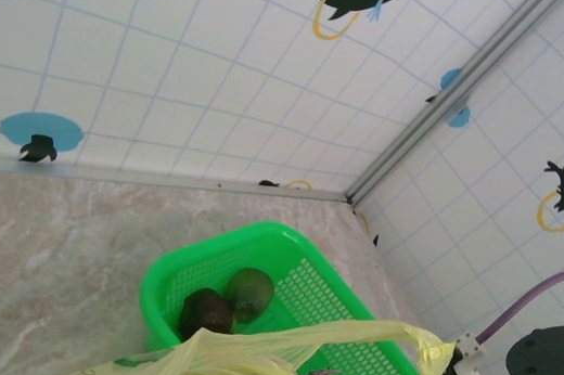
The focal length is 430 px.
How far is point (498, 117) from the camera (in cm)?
76.0
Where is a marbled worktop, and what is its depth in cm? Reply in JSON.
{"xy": [46, 248], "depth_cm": 45.9}
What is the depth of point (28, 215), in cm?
47.1
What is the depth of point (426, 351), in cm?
24.9
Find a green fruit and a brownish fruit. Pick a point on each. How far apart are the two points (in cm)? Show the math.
Green fruit: pixel (252, 293), depth ≈ 51.6 cm
Brownish fruit: pixel (205, 311), depth ≈ 46.0 cm
Offset across the image ≈ 4.7 cm
Depth offset = 51.6 - 46.0 = 5.6 cm
Distance = sqrt(offset across the image^2 + depth offset^2) = sqrt(4.7^2 + 5.6^2) = 7.3 cm
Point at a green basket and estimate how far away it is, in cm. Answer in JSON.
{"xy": [181, 272], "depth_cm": 44.0}
